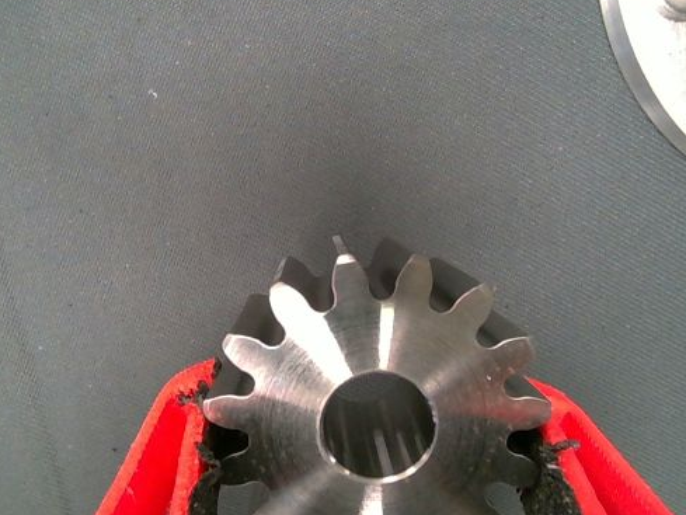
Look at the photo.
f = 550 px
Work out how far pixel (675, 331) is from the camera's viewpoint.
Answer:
Close to 0.157 metres.
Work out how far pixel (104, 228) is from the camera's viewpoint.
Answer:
Close to 0.134 metres.
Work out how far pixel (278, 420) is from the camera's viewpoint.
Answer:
Close to 0.074 metres.
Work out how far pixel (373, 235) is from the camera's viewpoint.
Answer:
Close to 0.142 metres.
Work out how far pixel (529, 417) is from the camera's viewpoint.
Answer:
Close to 0.077 metres.
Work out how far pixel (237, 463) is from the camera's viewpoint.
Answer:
Close to 0.075 metres.
